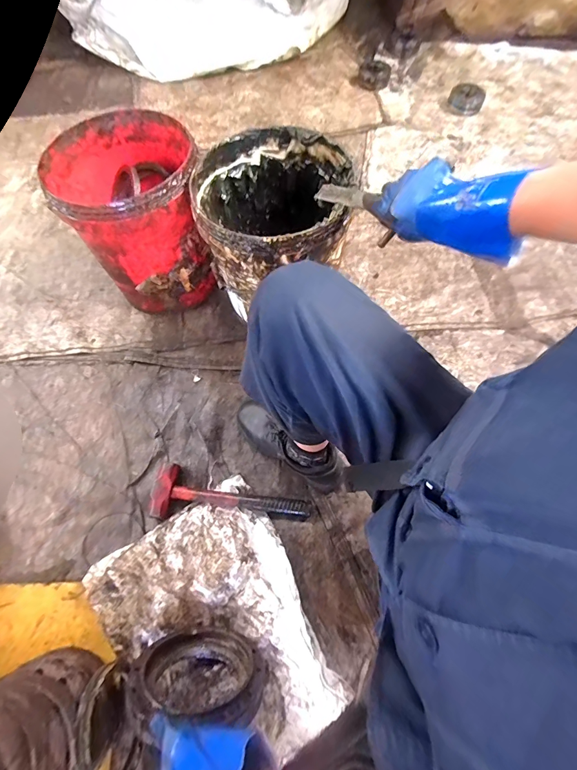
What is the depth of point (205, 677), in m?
0.538
